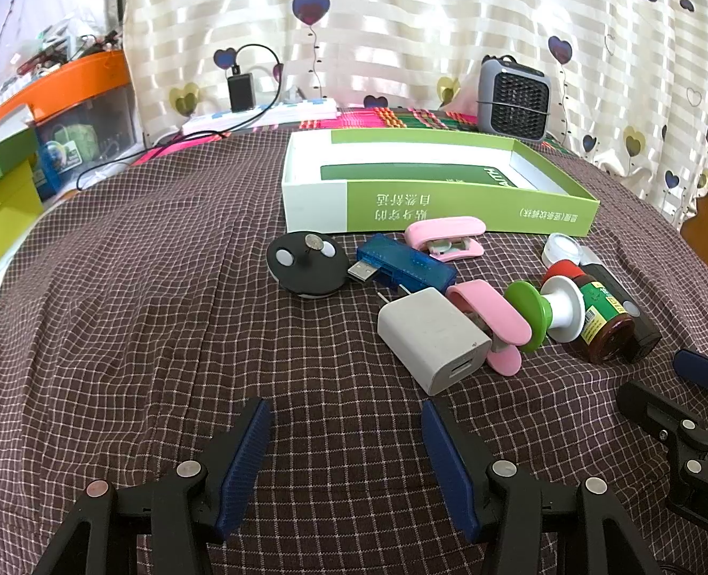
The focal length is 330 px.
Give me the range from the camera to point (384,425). Around 4.5 inches.
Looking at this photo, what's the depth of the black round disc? Maybe 6.5 inches.
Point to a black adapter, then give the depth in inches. (241,94), 17.6 inches
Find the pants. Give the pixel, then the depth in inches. I'd need a view that shows the pants, and this one doesn't.
